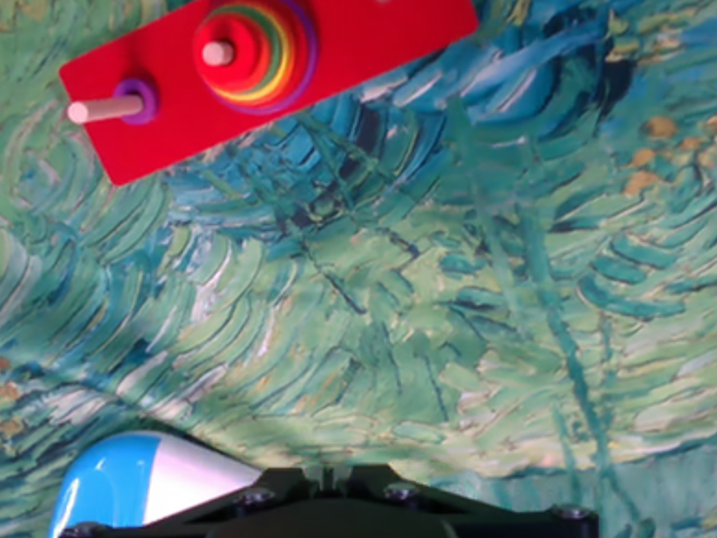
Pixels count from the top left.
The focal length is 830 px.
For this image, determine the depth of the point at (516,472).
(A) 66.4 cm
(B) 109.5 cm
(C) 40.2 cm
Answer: C
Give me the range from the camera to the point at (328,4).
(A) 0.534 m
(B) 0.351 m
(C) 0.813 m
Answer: B
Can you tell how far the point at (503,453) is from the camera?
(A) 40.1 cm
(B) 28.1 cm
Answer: A
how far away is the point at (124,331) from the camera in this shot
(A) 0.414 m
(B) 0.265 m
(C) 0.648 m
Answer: A
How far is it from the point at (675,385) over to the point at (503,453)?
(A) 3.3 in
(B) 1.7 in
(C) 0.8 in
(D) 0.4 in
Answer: A
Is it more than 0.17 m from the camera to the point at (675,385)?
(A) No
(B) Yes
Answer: B
